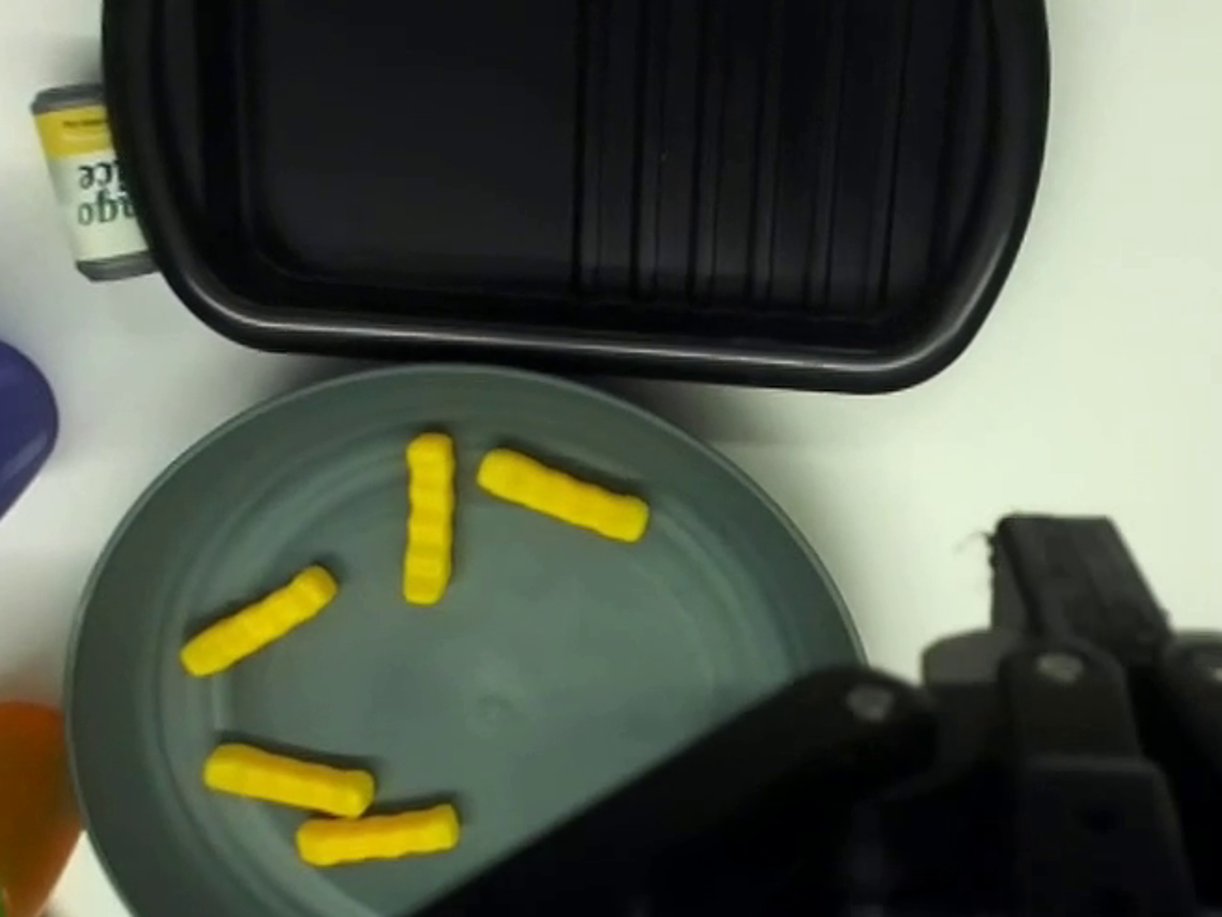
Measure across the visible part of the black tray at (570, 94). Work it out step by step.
Actual size ≈ 26.1 cm
Edge pixels: (102, 49), (1046, 119)
Apparent size = sqrt((1046 - 102)^2 + (119 - 49)^2) = 947 px
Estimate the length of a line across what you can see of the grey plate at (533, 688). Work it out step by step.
Actual size ≈ 23.6 cm
Edge pixels: (97, 853), (692, 440)
Apparent size = sqrt((692 - 97)^2 + (853 - 440)^2) = 724 px
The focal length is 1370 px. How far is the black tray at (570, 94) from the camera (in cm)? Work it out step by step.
Depth = focal length * actual size / apparent size = 1370 * 26.1 / 947 = 37.8 cm
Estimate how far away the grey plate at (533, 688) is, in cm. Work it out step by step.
Depth = focal length * actual size / apparent size = 1370 * 23.6 / 724 = 44.7 cm
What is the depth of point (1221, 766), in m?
0.112
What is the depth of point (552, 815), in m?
0.468
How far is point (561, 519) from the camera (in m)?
0.437
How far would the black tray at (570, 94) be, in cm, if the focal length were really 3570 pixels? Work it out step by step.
Depth = focal length * actual size / apparent size = 3570 * 26.1 / 947 = 98.4 cm
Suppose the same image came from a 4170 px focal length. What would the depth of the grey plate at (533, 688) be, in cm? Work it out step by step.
Depth = focal length * actual size / apparent size = 4170 * 23.6 / 724 = 135.9 cm
